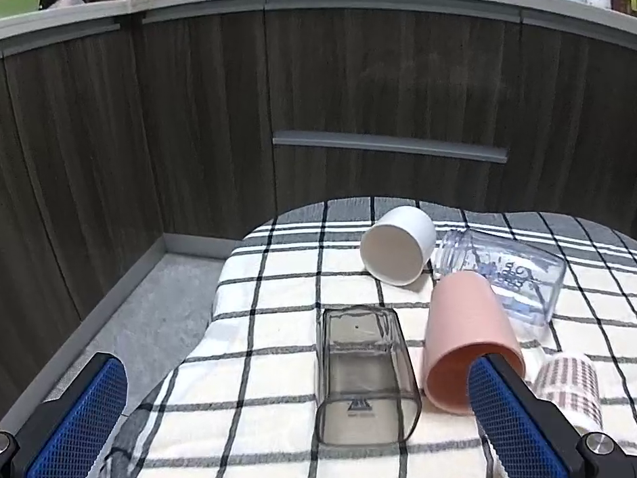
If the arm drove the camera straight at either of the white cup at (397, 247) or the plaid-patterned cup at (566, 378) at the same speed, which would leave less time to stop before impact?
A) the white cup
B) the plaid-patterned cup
B
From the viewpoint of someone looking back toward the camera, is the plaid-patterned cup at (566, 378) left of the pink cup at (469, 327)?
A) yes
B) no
A
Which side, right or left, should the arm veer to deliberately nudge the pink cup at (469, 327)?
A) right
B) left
A
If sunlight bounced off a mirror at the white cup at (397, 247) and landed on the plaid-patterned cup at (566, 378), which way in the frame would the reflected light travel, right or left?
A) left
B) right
B
